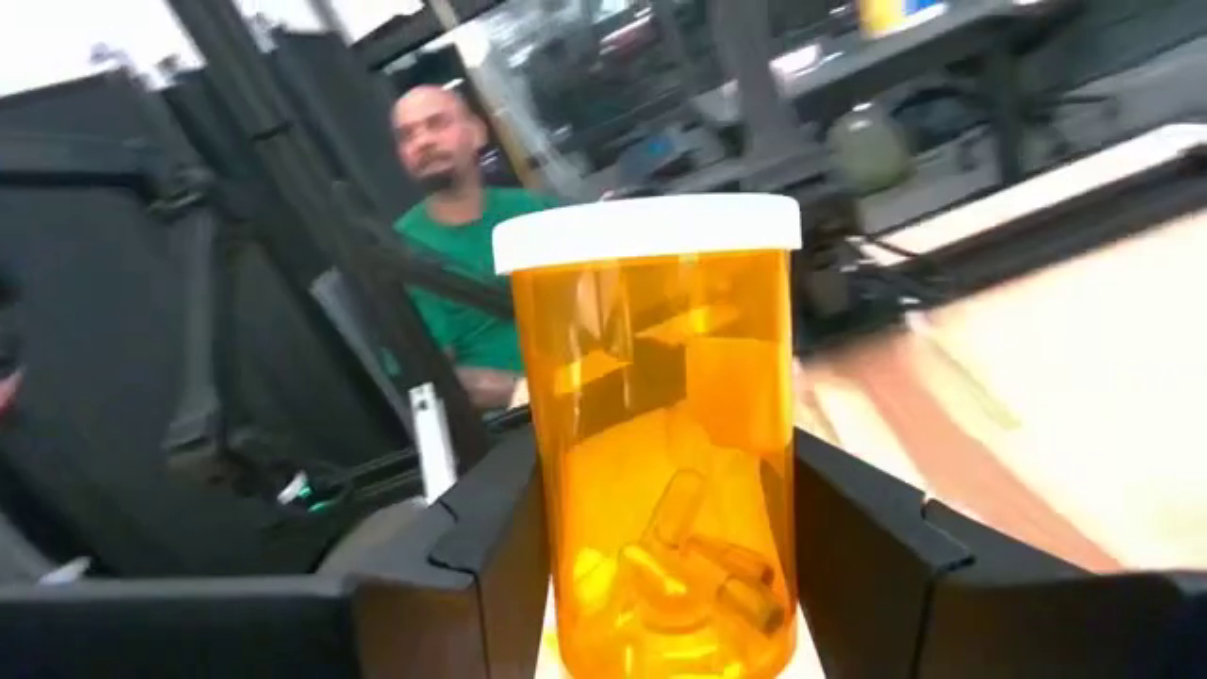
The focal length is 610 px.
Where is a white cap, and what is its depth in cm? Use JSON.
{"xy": [713, 223], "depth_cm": 7.3}
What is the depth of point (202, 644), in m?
0.036
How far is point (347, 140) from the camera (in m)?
2.410
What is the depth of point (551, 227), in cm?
7.6
